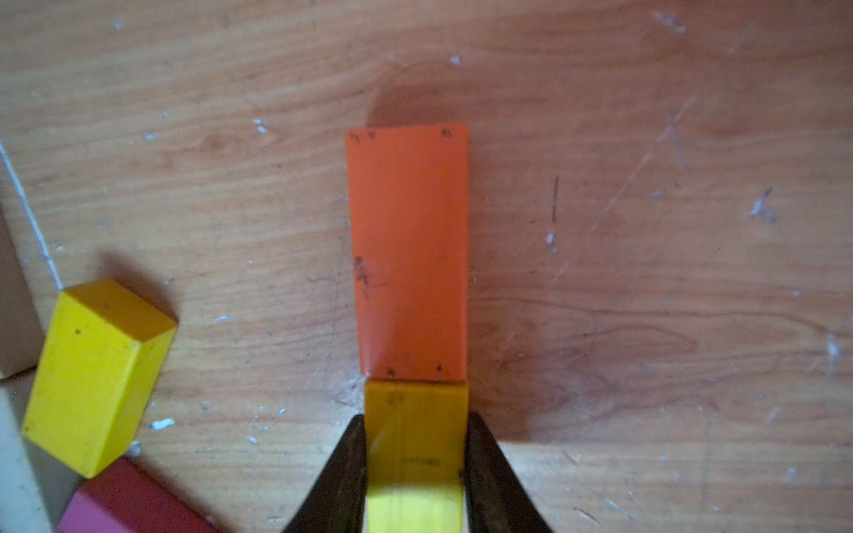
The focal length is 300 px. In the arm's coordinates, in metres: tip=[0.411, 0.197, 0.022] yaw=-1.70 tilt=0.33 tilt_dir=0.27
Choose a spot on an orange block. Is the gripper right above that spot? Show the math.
Orange block: pixel (408, 249)
Spot straight below the gripper: (419, 430)
Error right in the image ≈ -0.001 m
Error up in the image ≈ 0.056 m
Image right, in the arm's axes = (cos(yaw), sin(yaw)) = (cos(-1.70), sin(-1.70)) = (-0.129, -0.992)
Image up, in the arm's axes = (-sin(yaw), cos(yaw)) = (0.992, -0.129)
Move = error right × image right + error up × image up = -0.001 × (-0.129, -0.992) + 0.056 × (0.992, -0.129) = (0.056, -0.006) m
Target = tip + move = (0.411, 0.197) + (0.056, -0.006) = (0.467, 0.191) m
Length of the move = √(0.056² + (-0.006)²) = 0.056 m
Lined up (within 0.02 m)? 0.056 ≥ 0.02, so no
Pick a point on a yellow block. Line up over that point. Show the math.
Yellow block: pixel (416, 461)
Spot straight below the gripper: (419, 430)
Error right in the image ≈ 0.001 m
Error up in the image ≈ 0.001 m
Image right, in the arm's axes = (cos(yaw), sin(yaw)) = (cos(-1.70), sin(-1.70)) = (-0.129, -0.992)
Image up, in the arm's axes = (-sin(yaw), cos(yaw)) = (0.992, -0.129)
Move = error right × image right + error up × image up = 0.001 × (-0.129, -0.992) + 0.001 × (0.992, -0.129) = (0.001, -0.001) m
Target = tip + move = (0.411, 0.197) + (0.001, -0.001) = (0.412, 0.196) m
Length of the move = √(0.001² + (-0.001)²) = 0.001 m
Lined up to begin with (within 0.02 m)? 0.001 < 0.02, so yes
